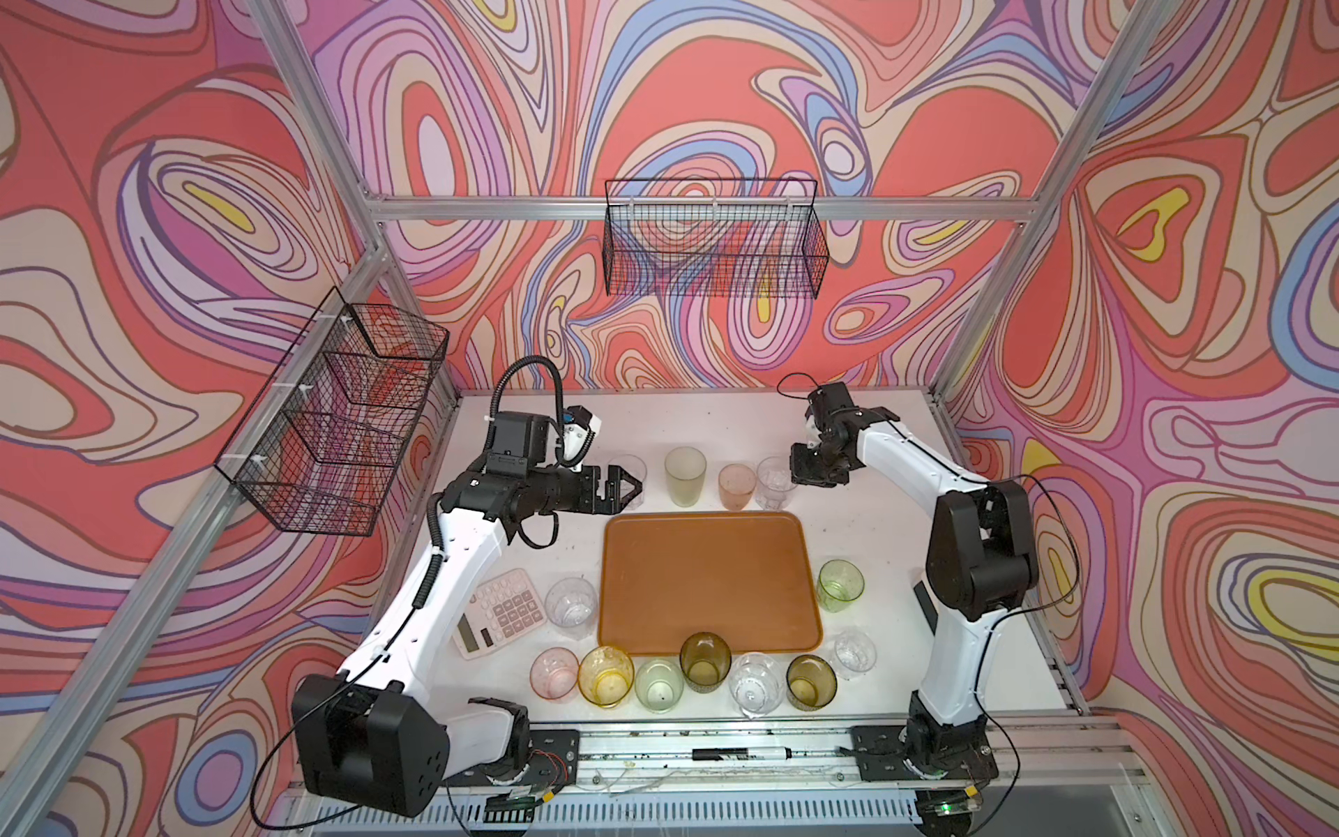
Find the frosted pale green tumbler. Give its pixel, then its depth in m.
(685, 464), 0.963 m
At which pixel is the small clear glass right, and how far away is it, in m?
(854, 654), 0.834 m
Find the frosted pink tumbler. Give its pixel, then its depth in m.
(736, 482), 1.018 m
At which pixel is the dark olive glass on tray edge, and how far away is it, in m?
(706, 657), 0.827 m
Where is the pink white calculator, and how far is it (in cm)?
(507, 607), 88.1 cm
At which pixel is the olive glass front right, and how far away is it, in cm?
(811, 683), 81.6 cm
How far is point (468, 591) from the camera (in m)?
0.50
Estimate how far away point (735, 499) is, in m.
1.02
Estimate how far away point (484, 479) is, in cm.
55.9
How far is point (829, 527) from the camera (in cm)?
99.5
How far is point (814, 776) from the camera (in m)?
0.74
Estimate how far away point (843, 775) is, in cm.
73.8
